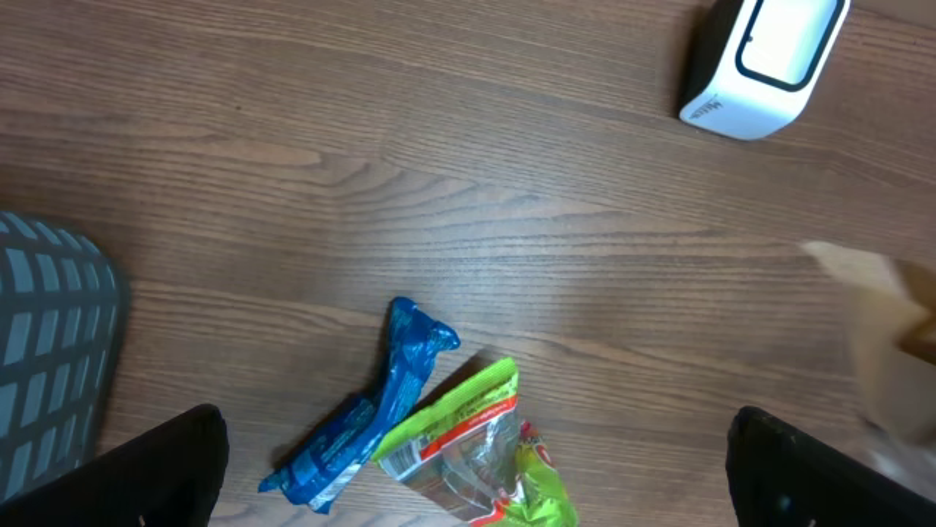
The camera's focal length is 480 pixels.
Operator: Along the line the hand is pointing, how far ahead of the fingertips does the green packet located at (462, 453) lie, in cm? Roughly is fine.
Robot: 18
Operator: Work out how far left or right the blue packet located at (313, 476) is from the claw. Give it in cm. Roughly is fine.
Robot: left: 11
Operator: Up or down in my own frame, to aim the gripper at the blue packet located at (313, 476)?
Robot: down
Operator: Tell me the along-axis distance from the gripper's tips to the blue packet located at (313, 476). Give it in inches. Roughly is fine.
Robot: 7
